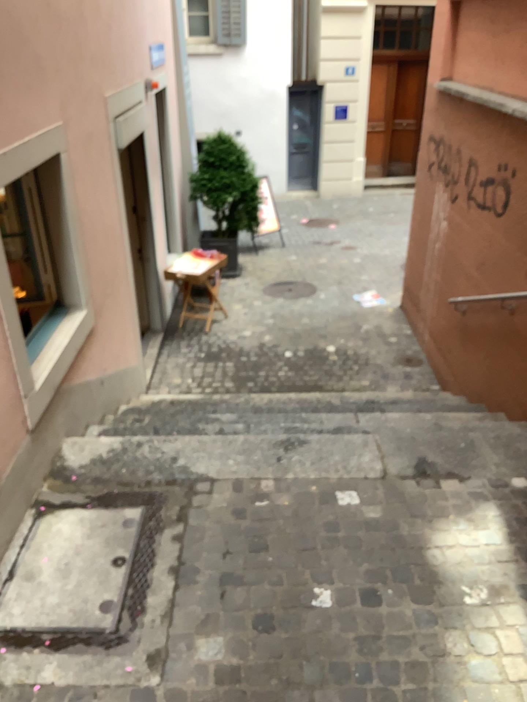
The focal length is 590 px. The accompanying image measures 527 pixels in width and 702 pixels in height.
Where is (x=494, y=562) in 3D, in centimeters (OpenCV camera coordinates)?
(97, 92, 248)

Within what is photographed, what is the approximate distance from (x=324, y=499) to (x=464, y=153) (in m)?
3.03

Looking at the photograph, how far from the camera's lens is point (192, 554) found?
8.34 ft

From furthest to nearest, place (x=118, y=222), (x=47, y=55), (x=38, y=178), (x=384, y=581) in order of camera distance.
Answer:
(x=118, y=222) → (x=38, y=178) → (x=47, y=55) → (x=384, y=581)

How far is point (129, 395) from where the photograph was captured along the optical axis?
15.3 ft

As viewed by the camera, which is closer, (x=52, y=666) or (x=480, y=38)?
(x=52, y=666)

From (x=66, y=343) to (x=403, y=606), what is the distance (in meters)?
2.24

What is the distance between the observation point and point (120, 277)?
4.48 m

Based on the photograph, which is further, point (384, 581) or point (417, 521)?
point (417, 521)

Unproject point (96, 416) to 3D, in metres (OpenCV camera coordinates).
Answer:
(-1.11, 0.49, 3.97)

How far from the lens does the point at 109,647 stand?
2143 millimetres

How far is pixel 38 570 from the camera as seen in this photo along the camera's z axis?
2459 mm

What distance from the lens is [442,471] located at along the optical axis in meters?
3.05

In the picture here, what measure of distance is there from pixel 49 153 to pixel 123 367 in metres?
1.91

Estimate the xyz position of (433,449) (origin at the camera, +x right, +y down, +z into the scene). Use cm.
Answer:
(94, 58, 323)

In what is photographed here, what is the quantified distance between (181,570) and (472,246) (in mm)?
3221

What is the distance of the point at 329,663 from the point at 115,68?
430cm

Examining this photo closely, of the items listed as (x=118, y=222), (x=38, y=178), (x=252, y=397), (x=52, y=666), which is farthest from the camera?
(x=252, y=397)

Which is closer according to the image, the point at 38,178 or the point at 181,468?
the point at 181,468

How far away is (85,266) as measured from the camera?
4.09m

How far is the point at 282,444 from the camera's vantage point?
3.31 metres

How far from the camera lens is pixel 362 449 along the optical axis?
323 centimetres

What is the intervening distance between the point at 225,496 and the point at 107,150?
2.73 meters
